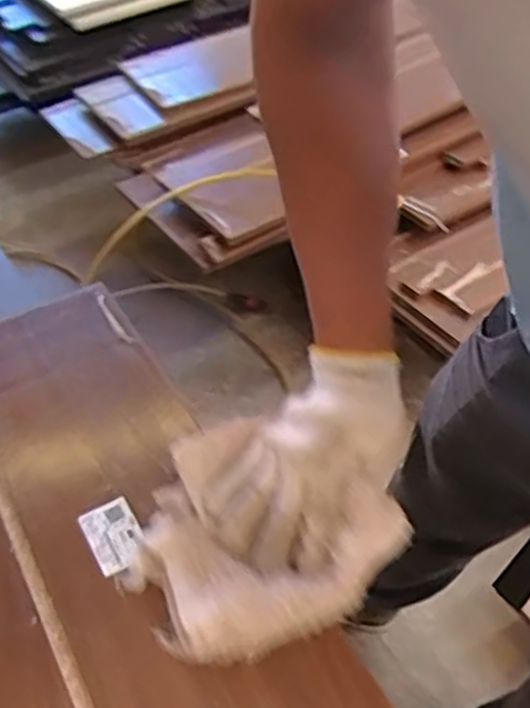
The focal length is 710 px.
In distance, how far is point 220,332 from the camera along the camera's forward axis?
5.572 feet

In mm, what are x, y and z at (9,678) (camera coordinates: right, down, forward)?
(-176, 224, 456)

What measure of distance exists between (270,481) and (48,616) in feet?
0.623

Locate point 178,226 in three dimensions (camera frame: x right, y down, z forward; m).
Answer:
(-0.171, -0.244, 1.393)

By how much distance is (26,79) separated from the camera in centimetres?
197.9

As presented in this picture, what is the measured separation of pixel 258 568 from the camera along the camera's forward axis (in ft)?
1.593

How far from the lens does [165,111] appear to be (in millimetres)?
1636

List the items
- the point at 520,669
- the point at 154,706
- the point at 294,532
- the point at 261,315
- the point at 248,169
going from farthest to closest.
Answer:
1. the point at 261,315
2. the point at 248,169
3. the point at 520,669
4. the point at 294,532
5. the point at 154,706

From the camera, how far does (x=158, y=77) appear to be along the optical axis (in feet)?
5.644

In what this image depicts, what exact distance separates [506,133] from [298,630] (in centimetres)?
32.8

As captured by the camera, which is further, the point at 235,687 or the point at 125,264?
the point at 125,264

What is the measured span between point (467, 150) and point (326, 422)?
1.127m

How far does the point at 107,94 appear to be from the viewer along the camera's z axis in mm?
1638

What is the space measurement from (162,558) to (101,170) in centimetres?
170.7

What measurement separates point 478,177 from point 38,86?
1.211 m

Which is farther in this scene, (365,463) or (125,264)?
(125,264)

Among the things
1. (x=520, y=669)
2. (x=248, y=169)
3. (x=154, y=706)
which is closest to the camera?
(x=154, y=706)

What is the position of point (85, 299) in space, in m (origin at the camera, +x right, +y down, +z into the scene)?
(-0.184, -0.055, 0.716)

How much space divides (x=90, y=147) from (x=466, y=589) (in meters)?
1.240

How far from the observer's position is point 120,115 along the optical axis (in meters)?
1.595

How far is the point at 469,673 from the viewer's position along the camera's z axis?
1080mm

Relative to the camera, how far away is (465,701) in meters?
1.044

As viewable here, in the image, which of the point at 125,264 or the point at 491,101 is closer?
the point at 491,101
